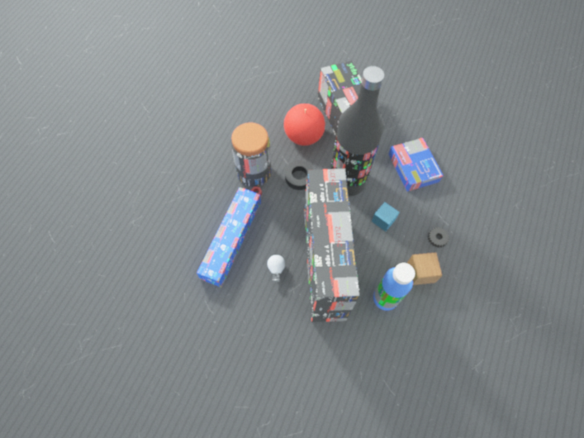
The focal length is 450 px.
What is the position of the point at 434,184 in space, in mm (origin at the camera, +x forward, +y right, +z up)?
(927, 291, 70)

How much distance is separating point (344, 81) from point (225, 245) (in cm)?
41.0

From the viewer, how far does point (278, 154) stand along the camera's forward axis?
3.129ft

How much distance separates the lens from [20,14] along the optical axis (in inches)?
44.05

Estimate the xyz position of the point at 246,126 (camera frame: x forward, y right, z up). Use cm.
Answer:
(83.0, -8.3, 17.0)

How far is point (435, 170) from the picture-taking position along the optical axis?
909 mm

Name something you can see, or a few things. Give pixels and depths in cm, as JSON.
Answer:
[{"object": "cube", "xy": [385, 216], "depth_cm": 85.6}, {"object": "box", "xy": [329, 246], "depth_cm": 69.1}]

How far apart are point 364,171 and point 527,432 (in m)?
0.507

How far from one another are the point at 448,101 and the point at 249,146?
0.495 m

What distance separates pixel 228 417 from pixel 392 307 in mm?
332

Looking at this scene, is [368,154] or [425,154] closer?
[368,154]

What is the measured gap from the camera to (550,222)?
89.4cm

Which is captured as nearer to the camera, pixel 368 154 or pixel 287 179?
pixel 368 154

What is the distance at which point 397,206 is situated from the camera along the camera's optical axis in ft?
2.969

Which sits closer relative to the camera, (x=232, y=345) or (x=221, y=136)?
(x=232, y=345)

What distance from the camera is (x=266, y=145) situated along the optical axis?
32.39 inches

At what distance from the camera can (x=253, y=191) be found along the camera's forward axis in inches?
35.68

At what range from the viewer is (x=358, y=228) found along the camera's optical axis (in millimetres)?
883
